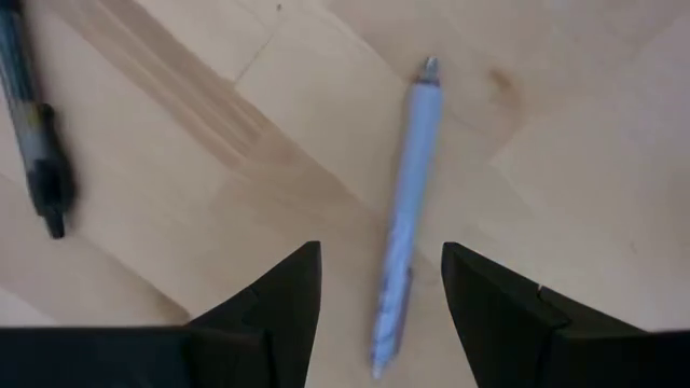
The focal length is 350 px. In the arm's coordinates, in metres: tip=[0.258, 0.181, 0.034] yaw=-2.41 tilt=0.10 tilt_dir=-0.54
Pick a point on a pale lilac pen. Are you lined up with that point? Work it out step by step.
Pale lilac pen: pixel (404, 217)
Spot straight below the gripper: (374, 212)
Error right in the image ≈ 0.013 m
Error up in the image ≈ 0.001 m
Image right, in the arm's axes = (cos(yaw), sin(yaw)) = (cos(-2.41), sin(-2.41)) = (-0.744, -0.668)
Image up, in the arm's axes = (-sin(yaw), cos(yaw)) = (0.668, -0.744)
Move = error right × image right + error up × image up = 0.013 × (-0.744, -0.668) + 0.001 × (0.668, -0.744) = (-0.009, -0.009) m
Goal = tip + move = (0.258, 0.181) + (-0.009, -0.009) = (0.249, 0.172) m
Length of the move = √((-0.009)² + (-0.009)²) = 0.013 m
Lined up (within 0.02 m)? 0.013 < 0.02, so yes
